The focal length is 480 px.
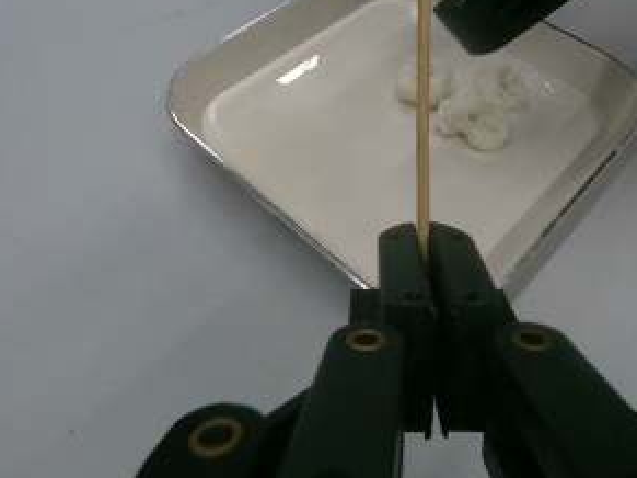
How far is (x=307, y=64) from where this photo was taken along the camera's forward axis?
0.22 meters

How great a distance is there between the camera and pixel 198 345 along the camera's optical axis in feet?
0.51

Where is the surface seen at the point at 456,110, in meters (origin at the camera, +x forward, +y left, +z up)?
(0.183, -0.055, 0.051)

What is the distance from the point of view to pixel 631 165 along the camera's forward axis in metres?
0.18

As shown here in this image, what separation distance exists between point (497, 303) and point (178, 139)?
0.16 m

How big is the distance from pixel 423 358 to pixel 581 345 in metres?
0.10

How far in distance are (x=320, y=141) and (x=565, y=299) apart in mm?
110

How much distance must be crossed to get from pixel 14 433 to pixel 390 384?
133 mm

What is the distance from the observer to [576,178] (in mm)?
174

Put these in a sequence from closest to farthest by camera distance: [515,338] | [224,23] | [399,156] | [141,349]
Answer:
[515,338] < [141,349] < [399,156] < [224,23]

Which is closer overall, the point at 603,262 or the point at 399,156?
the point at 603,262

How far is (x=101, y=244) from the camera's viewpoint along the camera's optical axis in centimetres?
17.7

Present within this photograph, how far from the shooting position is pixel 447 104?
0.19 meters

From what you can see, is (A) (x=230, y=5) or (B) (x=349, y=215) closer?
(B) (x=349, y=215)

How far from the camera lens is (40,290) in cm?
16.9

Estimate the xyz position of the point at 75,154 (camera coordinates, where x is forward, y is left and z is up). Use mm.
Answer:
(200, 96, 34)

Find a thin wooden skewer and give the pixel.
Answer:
(423, 106)

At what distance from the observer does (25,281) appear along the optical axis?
6.76 inches
